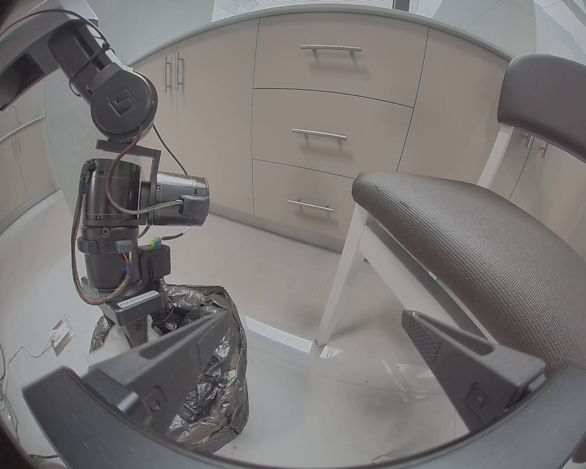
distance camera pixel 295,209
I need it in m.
About 0.633m.

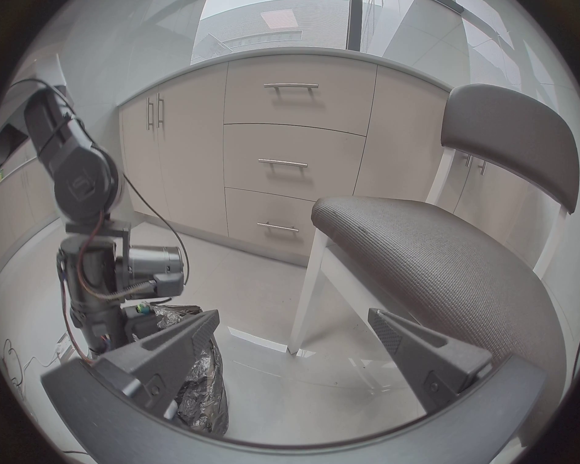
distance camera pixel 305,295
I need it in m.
About 0.261m.

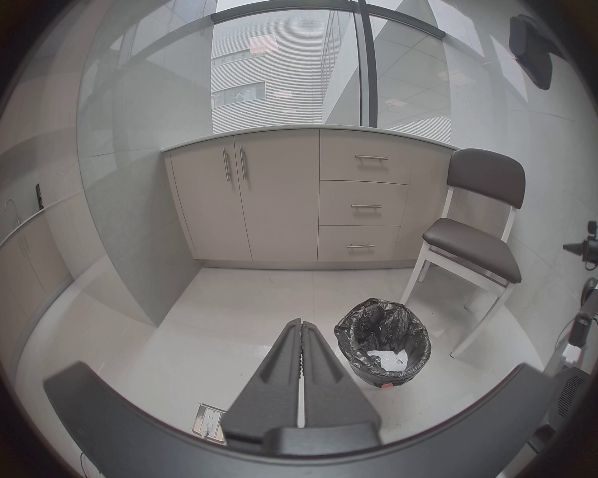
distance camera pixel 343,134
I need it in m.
About 0.591m.

